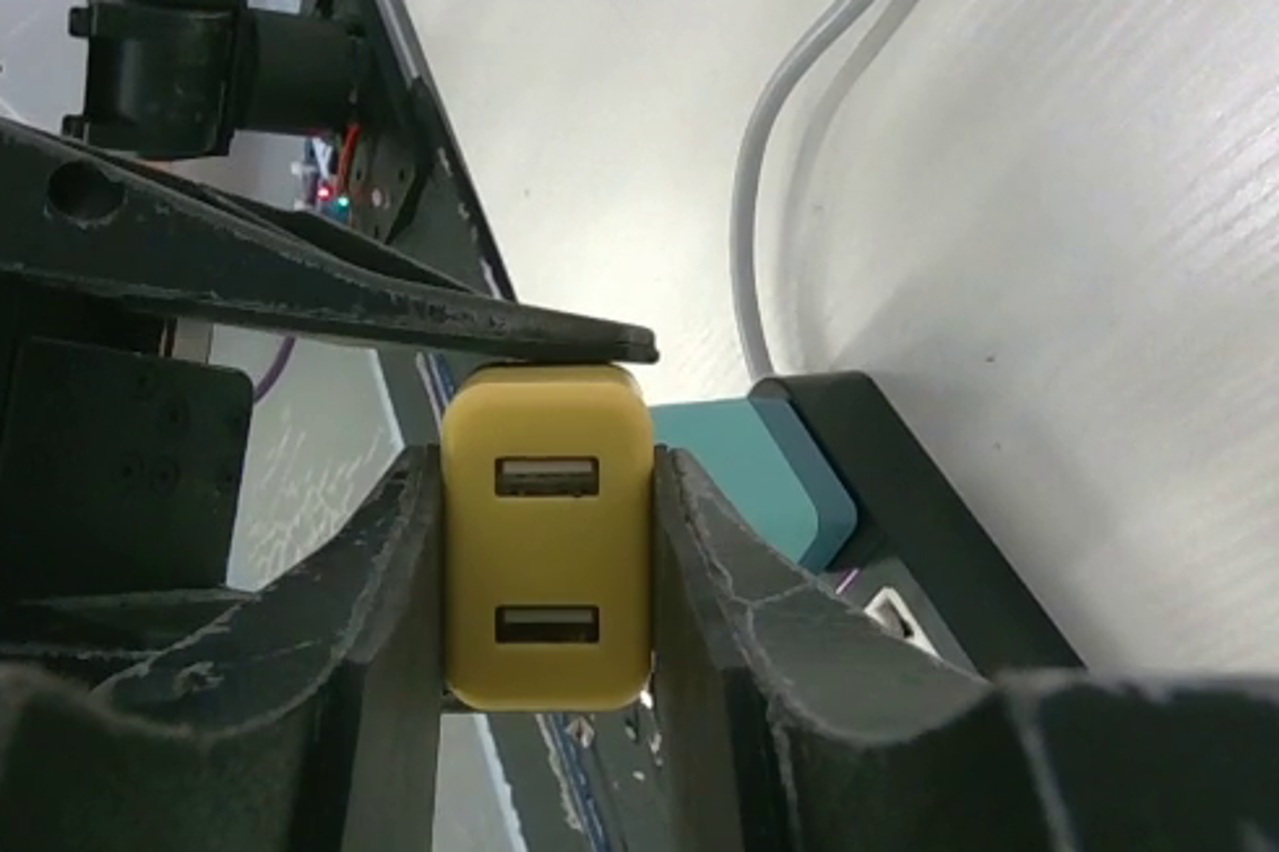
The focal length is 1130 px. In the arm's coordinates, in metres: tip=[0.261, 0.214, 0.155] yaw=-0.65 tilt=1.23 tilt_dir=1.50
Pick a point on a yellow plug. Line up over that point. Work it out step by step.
Yellow plug: at (548, 426)
Where the gripper would land: (1168, 431)
Error right in the image ≈ 0.014 m (measured in the arm's xy plane; from this camera angle, the point appears left of the landing spot)
Error up in the image ≈ 0.007 m
Image right, in the arm's axes = (cos(yaw), sin(yaw)) = (cos(-0.65), sin(-0.65)) = (0.796, -0.605)
Image up, in the arm's axes = (-sin(yaw), cos(yaw)) = (0.605, 0.796)
Move = error right × image right + error up × image up = 0.014 × (0.796, -0.605) + 0.007 × (0.605, 0.796) = (0.015, -0.003) m
Target = tip + move = (0.261, 0.214) + (0.015, -0.003) = (0.276, 0.211) m
Length of the move = √(0.015² + (-0.003)²) = 0.015 m
Lined up before moving (within 0.02 m)? 0.015 < 0.02, so yes
